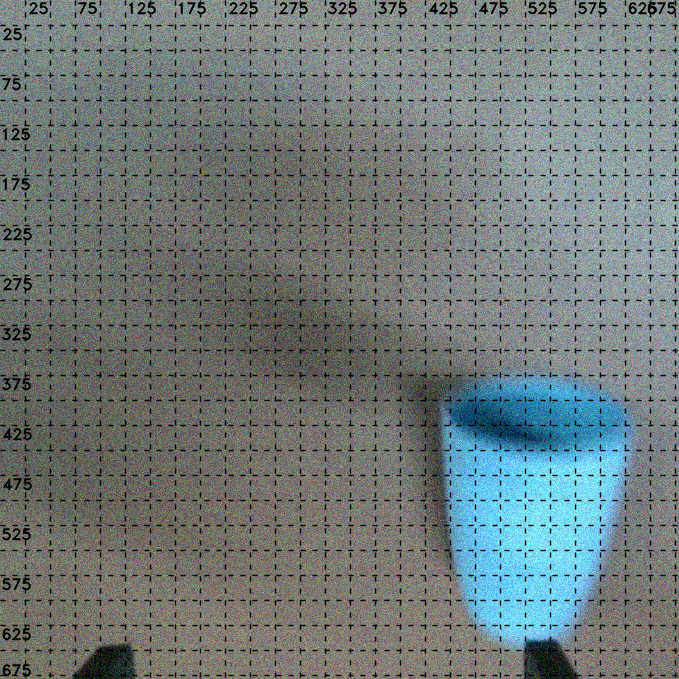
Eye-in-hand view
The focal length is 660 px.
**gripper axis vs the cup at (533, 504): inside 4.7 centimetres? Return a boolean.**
False

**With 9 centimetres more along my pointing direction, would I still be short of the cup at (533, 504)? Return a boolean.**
True

